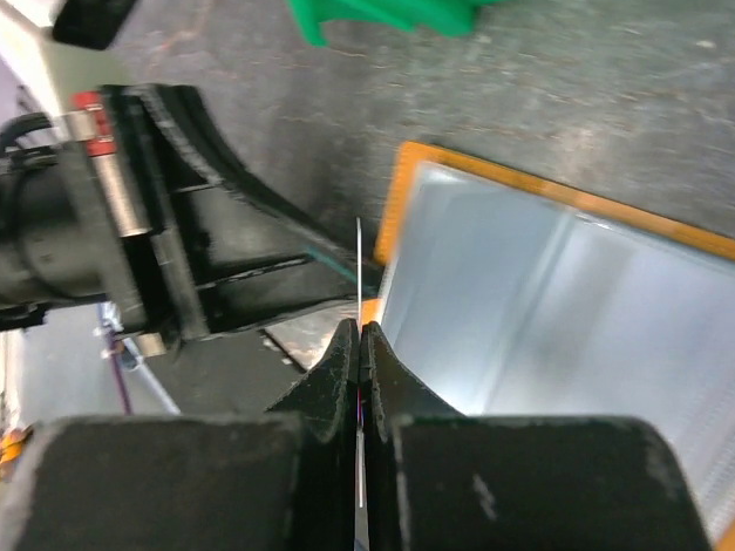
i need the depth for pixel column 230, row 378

30.3 centimeters

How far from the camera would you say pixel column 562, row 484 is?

3.1 centimeters

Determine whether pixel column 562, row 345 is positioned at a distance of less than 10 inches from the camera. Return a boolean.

true

